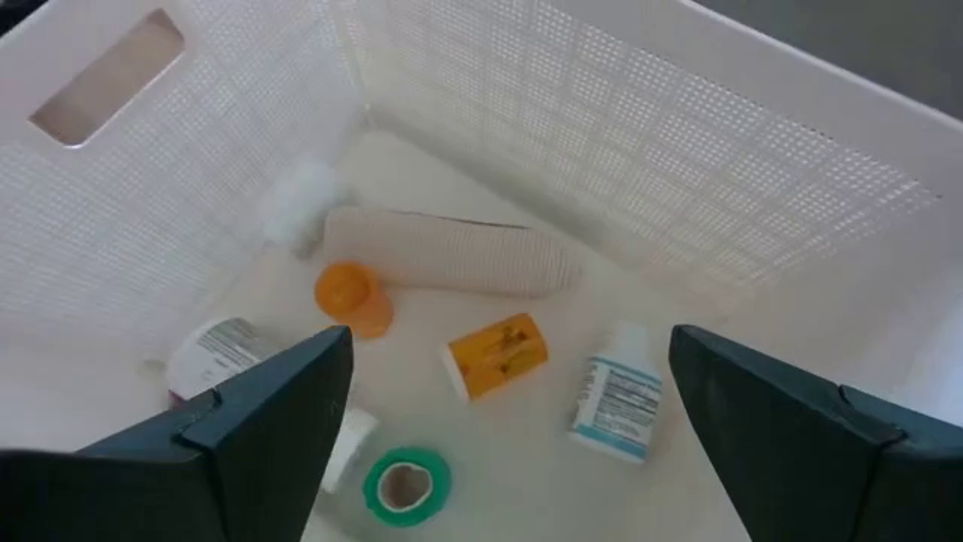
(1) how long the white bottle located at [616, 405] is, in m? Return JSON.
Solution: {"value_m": 0.089}
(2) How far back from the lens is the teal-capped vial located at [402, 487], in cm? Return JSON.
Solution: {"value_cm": 31.2}
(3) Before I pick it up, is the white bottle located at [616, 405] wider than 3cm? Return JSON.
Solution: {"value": true}
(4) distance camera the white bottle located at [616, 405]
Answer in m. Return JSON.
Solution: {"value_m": 0.322}
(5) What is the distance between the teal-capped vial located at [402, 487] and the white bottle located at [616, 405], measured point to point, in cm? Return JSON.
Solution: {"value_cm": 14.8}
